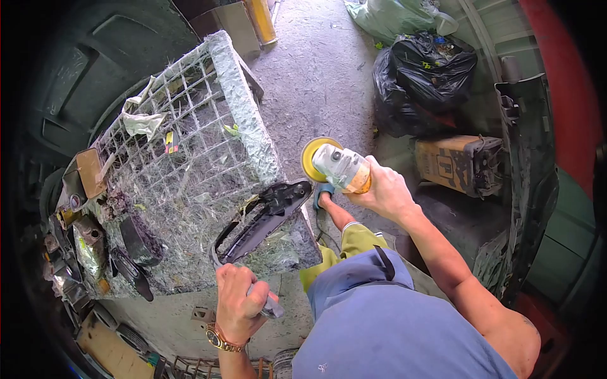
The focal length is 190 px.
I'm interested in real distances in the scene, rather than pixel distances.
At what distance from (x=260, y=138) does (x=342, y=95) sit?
1.009 metres

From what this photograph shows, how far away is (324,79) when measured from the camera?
1130mm

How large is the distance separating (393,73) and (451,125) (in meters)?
0.520

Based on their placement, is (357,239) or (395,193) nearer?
(395,193)

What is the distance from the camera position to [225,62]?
31.6cm

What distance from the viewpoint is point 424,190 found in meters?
1.342

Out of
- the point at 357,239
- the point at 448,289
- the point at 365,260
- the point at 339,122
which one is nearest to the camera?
the point at 448,289

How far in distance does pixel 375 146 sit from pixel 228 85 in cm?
114.2

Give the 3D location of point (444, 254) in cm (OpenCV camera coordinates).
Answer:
(24.1, 12.0, 27.9)

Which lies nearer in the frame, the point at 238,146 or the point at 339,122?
the point at 238,146

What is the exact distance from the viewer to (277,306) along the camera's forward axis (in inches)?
7.65

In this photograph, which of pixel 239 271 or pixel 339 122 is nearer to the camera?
pixel 239 271

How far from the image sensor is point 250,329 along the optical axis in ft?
0.660

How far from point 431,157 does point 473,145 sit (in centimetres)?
37.0

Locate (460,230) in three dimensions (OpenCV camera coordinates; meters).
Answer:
(0.829, 0.236, 0.836)

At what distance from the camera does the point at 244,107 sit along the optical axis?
34.9 centimetres

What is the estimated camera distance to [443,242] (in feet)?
0.940

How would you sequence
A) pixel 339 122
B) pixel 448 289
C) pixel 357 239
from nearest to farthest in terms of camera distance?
pixel 448 289 → pixel 357 239 → pixel 339 122

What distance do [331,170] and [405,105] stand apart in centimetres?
85.3

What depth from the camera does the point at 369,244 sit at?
627mm

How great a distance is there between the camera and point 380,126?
124.5 centimetres

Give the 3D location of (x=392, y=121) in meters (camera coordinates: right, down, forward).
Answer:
(0.527, -0.439, 1.151)

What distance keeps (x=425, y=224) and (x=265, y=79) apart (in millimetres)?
1197
